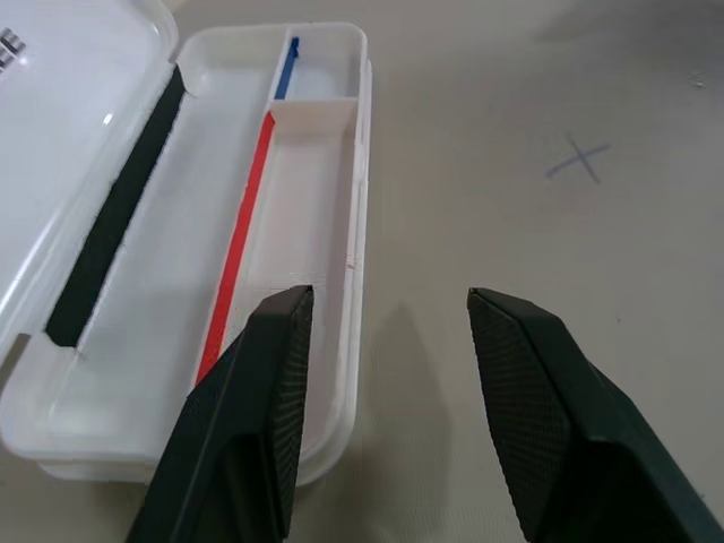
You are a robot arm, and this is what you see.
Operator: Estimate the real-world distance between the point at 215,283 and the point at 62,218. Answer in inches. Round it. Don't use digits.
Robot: two inches
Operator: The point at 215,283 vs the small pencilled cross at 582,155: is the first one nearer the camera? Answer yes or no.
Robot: yes
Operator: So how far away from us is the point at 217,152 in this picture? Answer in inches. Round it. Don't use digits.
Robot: seven inches
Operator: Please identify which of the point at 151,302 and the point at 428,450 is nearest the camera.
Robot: the point at 428,450
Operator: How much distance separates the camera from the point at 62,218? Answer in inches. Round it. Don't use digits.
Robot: five inches
